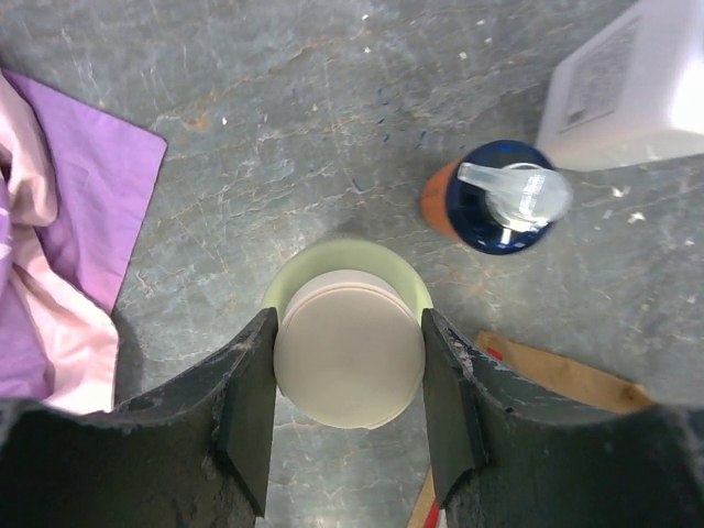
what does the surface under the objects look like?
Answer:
It's gray with thin, lighter vein-like lines and scattered pale specks.
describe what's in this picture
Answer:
Two dark gripper fingers are on either side of a round, pale-topped object on a gray surface, with pink and purple cloth to the left and a blue-topped orange container and a whitish container at the upper right.
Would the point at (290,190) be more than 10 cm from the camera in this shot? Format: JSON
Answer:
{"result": true}
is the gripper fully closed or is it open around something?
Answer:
open around something
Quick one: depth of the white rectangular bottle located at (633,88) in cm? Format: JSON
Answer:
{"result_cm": 20.0}
